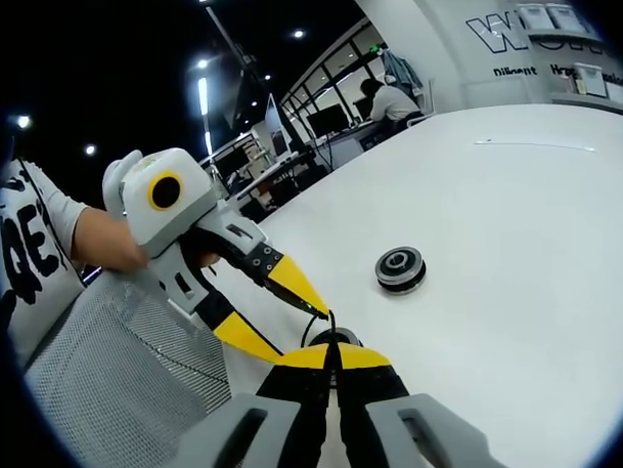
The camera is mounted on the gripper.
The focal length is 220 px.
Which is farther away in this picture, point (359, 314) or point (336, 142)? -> point (336, 142)
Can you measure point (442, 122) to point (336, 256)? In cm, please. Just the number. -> 76.0
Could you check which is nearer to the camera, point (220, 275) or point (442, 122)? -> point (220, 275)
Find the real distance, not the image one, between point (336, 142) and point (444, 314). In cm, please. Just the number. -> 228.3
